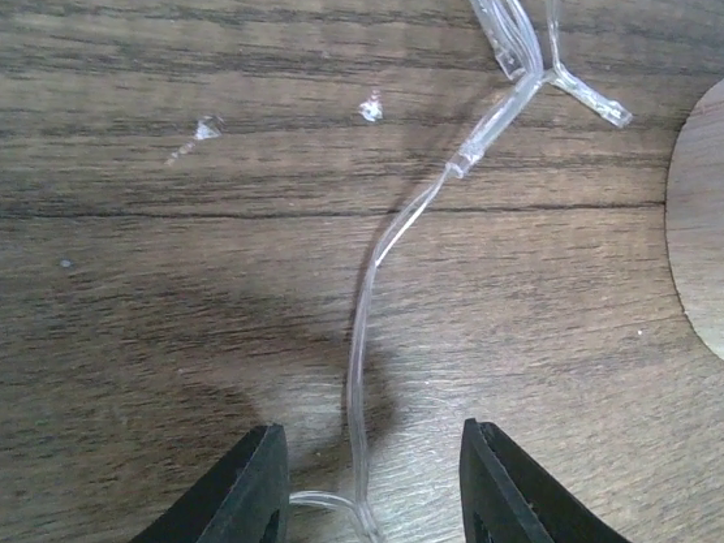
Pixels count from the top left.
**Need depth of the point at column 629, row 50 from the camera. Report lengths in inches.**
5.2 inches

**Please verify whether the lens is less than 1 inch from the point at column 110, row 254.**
No

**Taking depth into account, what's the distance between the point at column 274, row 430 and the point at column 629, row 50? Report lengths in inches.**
5.1 inches

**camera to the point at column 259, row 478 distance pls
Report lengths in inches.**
3.1 inches

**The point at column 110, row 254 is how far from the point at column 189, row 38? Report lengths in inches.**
1.6 inches

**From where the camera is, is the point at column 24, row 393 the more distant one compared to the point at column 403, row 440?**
No

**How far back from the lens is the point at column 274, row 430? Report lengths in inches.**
3.6 inches

